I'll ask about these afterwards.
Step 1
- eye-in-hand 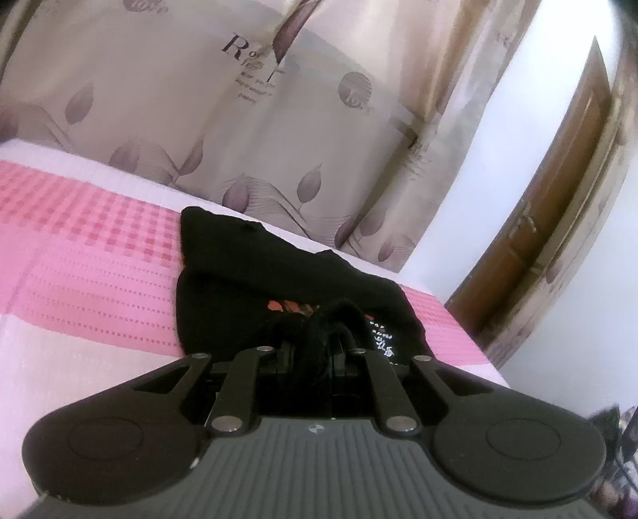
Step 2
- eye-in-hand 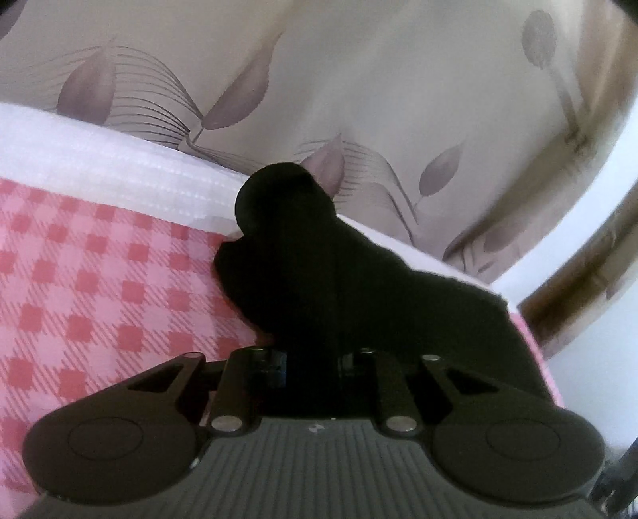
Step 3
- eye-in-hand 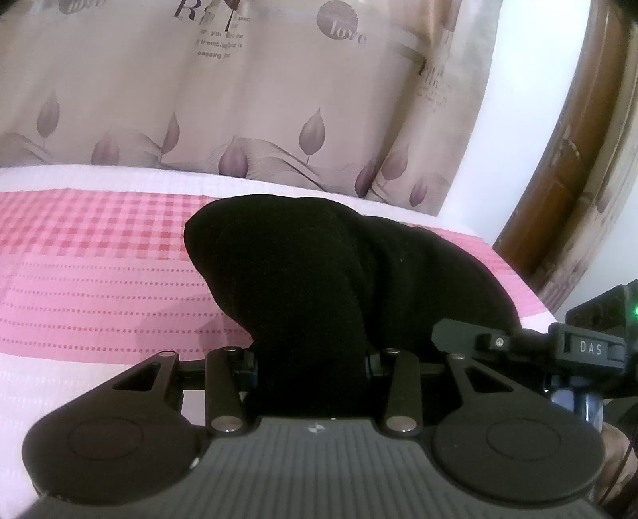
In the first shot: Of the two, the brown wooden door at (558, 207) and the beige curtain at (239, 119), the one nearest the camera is the beige curtain.
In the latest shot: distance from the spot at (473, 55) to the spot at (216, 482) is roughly 77 centimetres
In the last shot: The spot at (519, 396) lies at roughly 6 centimetres from the camera.
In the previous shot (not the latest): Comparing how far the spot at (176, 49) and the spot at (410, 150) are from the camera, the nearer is the spot at (176, 49).
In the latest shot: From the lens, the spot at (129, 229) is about 32 centimetres away.
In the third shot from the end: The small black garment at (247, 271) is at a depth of 39 centimetres.
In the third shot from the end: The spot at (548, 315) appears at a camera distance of 134 centimetres.
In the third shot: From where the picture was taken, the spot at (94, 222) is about 30 centimetres away.
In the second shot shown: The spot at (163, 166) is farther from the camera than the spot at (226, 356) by 6 centimetres.
